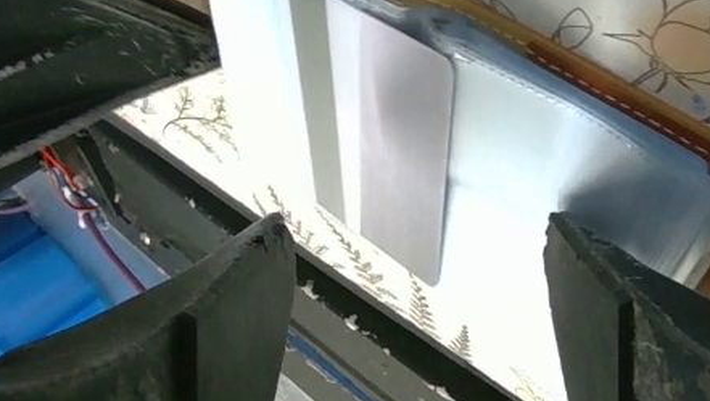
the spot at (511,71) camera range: 131mm.
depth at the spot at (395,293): 254mm.
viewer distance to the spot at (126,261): 579mm.
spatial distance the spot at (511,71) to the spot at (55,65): 135mm.
